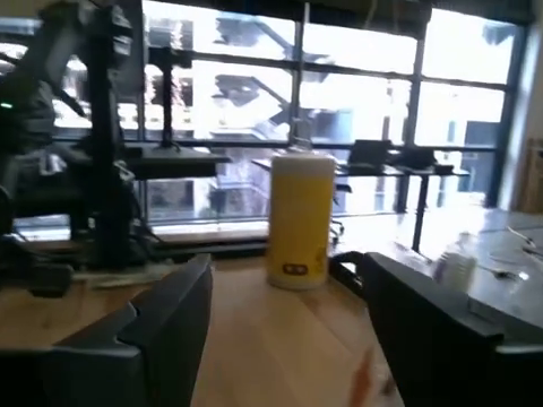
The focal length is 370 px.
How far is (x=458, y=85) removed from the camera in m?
4.40

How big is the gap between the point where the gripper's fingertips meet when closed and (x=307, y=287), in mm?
497

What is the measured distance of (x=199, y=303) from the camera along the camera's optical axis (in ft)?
0.28

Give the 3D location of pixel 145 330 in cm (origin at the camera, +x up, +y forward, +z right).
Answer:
(-2.1, 6.1, -2.1)

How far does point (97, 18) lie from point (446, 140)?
15.458 feet

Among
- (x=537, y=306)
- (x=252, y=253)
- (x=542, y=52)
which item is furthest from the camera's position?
(x=542, y=52)

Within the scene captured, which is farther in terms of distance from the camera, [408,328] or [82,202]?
[82,202]

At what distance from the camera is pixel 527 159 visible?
15.046 feet

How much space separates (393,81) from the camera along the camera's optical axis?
4095mm

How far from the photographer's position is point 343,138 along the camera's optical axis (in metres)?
3.99

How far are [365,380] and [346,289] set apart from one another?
21.8 cm

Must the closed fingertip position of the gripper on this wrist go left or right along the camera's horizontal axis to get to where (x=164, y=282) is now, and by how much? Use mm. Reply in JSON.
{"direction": "left", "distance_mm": 31}

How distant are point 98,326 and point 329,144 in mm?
4030

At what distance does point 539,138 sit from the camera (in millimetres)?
4478

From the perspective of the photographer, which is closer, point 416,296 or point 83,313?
point 416,296

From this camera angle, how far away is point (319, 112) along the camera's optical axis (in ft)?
12.78

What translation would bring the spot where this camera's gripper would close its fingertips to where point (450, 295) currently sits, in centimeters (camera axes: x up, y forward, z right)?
(-0.1, -3.2, 3.1)

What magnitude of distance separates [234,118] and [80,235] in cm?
309.6

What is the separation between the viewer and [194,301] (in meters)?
0.08

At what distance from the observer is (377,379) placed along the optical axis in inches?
15.56

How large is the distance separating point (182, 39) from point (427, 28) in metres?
2.68

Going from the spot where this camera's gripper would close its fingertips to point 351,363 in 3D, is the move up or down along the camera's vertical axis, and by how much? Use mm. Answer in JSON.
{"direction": "down", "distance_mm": 163}

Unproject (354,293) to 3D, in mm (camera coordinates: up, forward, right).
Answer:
(-144, 591, 133)

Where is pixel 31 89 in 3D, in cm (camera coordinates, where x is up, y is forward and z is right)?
(11.9, 37.1, -25.1)

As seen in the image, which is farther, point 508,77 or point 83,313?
point 508,77

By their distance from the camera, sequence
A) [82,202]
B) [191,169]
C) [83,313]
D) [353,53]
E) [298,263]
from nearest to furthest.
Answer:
[83,313] < [298,263] < [82,202] < [191,169] < [353,53]

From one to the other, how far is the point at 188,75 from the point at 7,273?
347.3 centimetres
